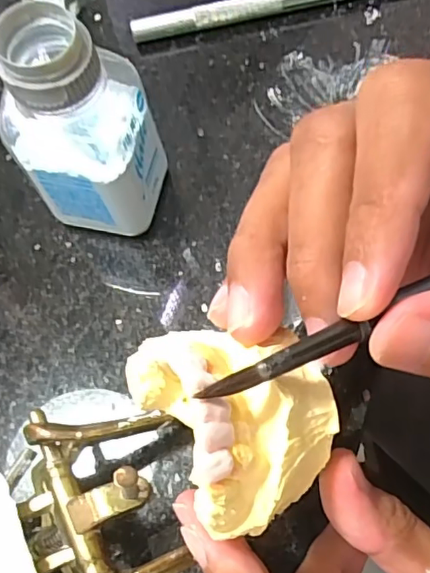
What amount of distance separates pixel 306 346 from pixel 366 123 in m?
0.047

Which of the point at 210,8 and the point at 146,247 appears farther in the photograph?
the point at 210,8

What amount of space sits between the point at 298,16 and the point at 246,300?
7.91 inches

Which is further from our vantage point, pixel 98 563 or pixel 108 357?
pixel 108 357

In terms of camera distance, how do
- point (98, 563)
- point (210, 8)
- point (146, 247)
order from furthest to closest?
1. point (210, 8)
2. point (146, 247)
3. point (98, 563)

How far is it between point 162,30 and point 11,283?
0.133 m

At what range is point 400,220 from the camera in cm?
11.3

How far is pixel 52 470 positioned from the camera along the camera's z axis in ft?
0.545

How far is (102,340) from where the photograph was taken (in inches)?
8.66

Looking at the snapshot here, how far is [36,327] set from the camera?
226 millimetres

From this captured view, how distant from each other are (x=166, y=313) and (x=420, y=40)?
0.171m

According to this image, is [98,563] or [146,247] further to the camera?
[146,247]

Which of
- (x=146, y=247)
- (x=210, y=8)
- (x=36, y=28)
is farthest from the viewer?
(x=210, y=8)

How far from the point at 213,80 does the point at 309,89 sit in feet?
0.141

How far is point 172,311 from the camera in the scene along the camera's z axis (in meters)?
0.222

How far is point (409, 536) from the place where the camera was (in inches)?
5.10

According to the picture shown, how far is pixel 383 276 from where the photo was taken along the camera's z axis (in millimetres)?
113

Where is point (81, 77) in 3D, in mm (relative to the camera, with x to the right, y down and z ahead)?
(-37, -57, 191)

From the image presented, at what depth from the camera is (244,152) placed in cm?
25.2

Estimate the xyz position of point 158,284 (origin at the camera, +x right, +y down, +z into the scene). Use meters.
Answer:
(-0.021, 0.003, 0.228)

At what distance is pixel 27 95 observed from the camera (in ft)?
0.631

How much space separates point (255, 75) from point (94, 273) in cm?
11.5

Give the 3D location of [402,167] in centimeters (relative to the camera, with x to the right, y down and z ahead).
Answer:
(3.8, -2.2, 11.3)
